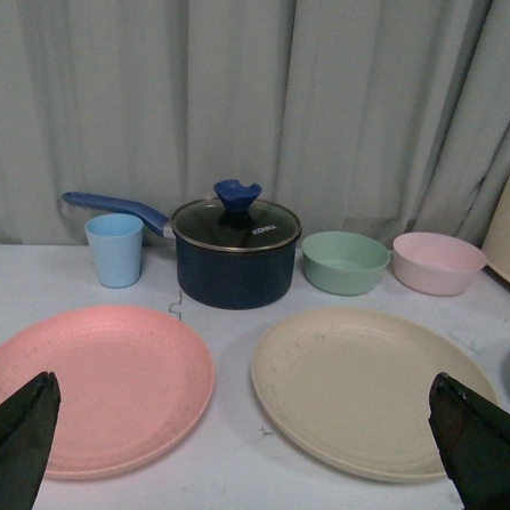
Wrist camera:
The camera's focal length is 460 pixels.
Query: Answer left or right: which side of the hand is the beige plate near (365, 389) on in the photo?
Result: right
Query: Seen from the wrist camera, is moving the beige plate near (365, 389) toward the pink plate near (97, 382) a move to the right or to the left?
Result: left
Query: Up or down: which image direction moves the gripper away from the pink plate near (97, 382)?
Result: up
